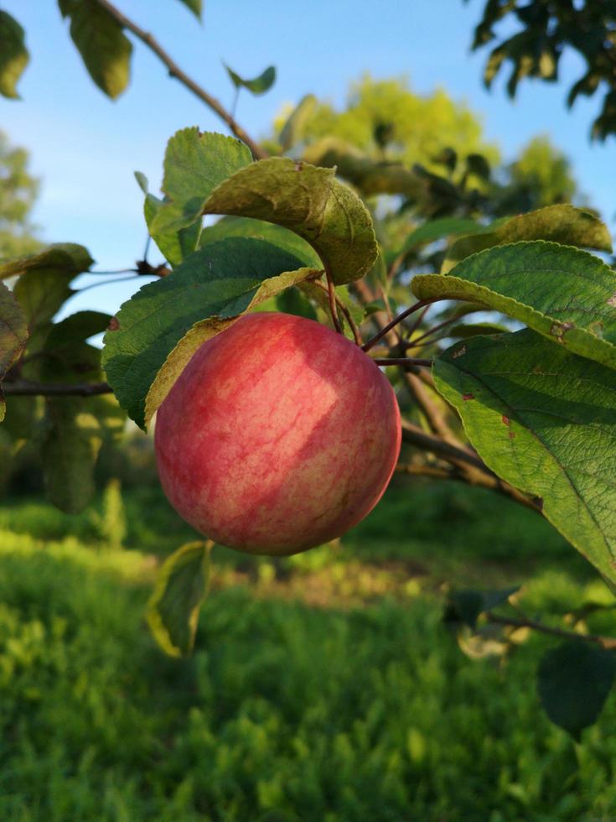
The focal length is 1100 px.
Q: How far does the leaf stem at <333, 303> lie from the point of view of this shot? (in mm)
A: 315 mm
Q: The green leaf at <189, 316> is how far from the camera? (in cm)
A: 30.6 cm
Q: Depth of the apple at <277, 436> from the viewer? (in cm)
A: 29.9 cm
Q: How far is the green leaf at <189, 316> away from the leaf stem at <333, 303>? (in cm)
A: 4.1 cm
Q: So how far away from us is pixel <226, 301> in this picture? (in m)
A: 0.306 m
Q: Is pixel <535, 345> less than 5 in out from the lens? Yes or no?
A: No
